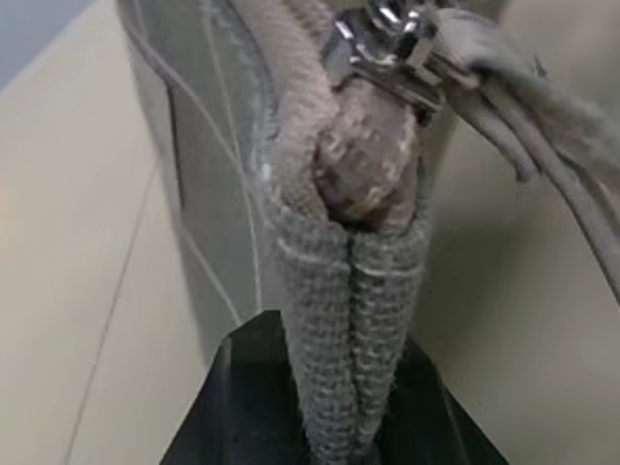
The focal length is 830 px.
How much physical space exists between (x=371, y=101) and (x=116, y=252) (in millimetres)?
287

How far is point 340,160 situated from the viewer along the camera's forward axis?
0.063 metres

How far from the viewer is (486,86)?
0.077 m

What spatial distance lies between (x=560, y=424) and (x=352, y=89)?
93 mm

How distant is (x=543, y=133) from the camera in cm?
8.0

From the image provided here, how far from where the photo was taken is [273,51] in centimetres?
7.3

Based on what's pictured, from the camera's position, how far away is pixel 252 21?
0.251 feet

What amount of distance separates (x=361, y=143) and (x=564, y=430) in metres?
0.093

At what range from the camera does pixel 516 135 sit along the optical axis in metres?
0.080

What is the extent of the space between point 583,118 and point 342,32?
0.083 ft

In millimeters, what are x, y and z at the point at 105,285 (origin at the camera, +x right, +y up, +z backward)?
(-82, -21, -325)

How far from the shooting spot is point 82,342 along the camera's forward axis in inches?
12.14

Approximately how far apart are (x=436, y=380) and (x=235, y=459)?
0.067ft

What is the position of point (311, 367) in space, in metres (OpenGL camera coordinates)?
(0.000, -0.011, -0.065)

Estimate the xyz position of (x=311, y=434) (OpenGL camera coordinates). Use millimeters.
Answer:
(0, -16, -67)

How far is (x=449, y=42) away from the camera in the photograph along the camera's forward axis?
7.2 centimetres

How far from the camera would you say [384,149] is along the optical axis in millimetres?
64
